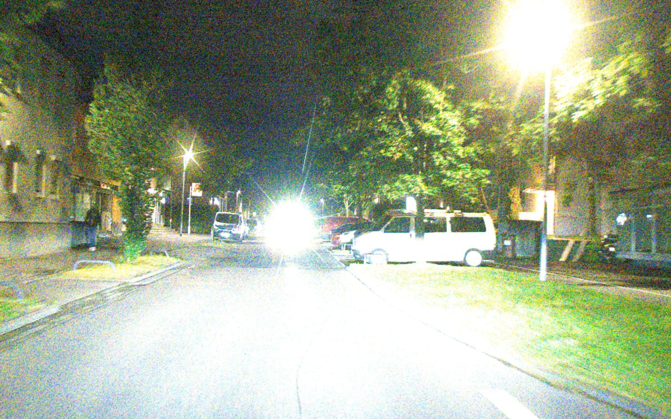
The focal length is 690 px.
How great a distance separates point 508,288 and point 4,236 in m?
14.6

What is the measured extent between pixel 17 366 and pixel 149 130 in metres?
13.6

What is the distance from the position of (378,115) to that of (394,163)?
153 inches

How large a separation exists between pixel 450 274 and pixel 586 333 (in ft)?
34.6

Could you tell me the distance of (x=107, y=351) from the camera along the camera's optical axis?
8000mm

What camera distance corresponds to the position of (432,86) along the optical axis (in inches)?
792

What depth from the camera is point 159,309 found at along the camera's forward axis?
11.7 m

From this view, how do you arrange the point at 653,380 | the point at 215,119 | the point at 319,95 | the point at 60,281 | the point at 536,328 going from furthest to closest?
the point at 215,119
the point at 319,95
the point at 60,281
the point at 536,328
the point at 653,380

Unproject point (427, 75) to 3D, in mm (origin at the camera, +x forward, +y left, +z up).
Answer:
(22880, -3002, 4183)

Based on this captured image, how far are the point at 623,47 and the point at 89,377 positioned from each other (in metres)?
14.0

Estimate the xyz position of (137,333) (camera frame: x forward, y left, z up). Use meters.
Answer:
(9.20, 2.65, -1.58)

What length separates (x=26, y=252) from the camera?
869 inches

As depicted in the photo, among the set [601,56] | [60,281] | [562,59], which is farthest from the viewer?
[562,59]

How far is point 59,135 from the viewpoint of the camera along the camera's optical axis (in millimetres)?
25139

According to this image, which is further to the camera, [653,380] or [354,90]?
[354,90]

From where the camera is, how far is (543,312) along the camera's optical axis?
10677 mm

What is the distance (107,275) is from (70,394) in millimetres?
10990

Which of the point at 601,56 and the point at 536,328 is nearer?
the point at 536,328

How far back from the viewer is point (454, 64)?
20.3 meters

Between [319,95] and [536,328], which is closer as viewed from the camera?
[536,328]

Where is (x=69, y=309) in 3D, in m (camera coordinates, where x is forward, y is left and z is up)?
(11.69, 4.53, -1.62)

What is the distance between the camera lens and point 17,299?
38.6ft

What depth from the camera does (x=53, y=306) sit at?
1126 centimetres
